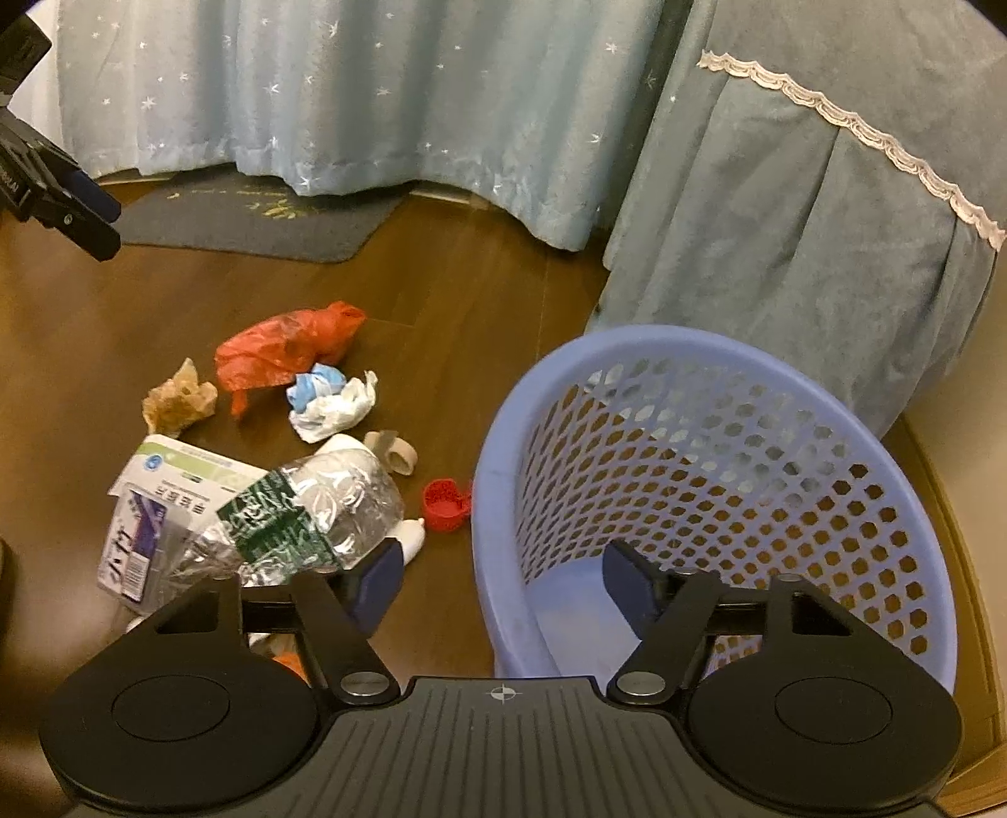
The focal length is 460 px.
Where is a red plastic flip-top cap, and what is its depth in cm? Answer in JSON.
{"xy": [445, 504], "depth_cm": 36.7}
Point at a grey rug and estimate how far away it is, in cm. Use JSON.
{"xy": [214, 208], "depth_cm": 64.5}
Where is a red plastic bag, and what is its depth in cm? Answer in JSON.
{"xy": [284, 345], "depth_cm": 38.6}
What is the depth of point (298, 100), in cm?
51.8
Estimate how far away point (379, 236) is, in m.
0.640
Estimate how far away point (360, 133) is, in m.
0.585
